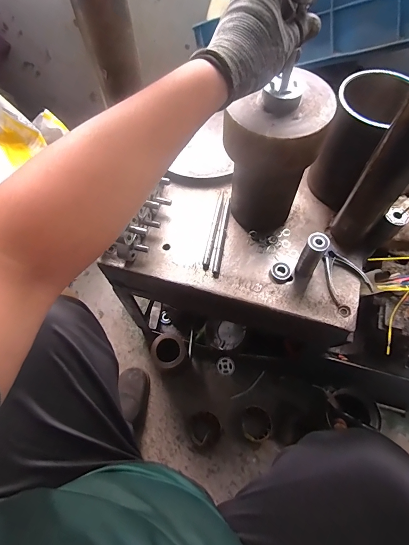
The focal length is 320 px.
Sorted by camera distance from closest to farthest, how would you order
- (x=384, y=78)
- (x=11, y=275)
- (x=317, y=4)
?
1. (x=11, y=275)
2. (x=384, y=78)
3. (x=317, y=4)

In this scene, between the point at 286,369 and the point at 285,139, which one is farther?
the point at 286,369

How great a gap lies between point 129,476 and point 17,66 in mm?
1340

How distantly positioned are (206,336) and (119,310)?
288 millimetres

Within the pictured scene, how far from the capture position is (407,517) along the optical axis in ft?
1.22

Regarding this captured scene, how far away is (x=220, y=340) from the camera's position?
0.92 m

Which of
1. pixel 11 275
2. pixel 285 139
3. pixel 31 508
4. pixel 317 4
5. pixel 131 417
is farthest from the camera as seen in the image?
pixel 131 417

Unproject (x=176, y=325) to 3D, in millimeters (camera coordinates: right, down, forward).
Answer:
(-86, 160, 963)

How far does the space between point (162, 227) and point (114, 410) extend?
0.33 metres

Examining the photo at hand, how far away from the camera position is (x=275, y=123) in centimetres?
40.9

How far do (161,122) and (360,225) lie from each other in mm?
393

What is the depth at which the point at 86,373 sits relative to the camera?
18.90 inches

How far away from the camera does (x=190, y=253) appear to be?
0.57 meters

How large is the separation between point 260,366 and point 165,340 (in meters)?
0.28

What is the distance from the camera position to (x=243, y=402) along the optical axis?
864 millimetres

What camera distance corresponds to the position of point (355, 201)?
0.51 m

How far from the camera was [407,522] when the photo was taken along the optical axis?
0.37 metres

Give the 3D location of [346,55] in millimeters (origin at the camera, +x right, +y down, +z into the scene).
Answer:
(258, -394, 576)

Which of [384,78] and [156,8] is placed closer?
[384,78]

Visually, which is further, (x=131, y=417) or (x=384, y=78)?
(x=131, y=417)

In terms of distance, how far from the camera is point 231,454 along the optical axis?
821mm

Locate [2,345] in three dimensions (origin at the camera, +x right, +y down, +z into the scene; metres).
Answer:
(-0.144, 0.052, 0.227)

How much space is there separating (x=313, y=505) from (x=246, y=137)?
481mm
